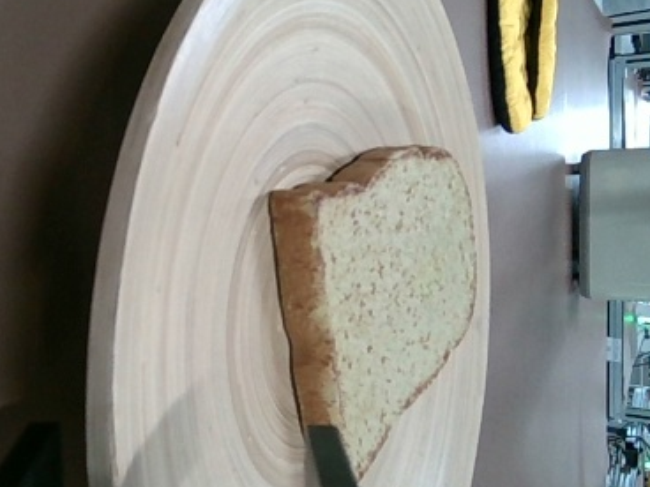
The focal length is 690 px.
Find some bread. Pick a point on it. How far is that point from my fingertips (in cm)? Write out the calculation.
Where the fingertips would meet: pixel (181, 483), depth ≈ 16.4 cm
Bread: pixel (373, 242), depth ≈ 27.7 cm
Ahead = object depth - fingertip depth = 27.7 - 16.4 = 11.3 cm
Right of the fingertips ≈ 7.1 cm
Down from the fingertips ≈ -5.5 cm
Distance = sqrt(ahead^2 + right^2 + down^2) = sqrt(11.3^2 + 7.1^2 + (-5.5)^2) = 14.4 cm
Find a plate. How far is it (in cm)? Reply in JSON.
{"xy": [308, 53], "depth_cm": 24.8}
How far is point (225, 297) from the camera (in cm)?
22.2
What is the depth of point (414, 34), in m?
0.305
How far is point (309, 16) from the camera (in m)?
0.239
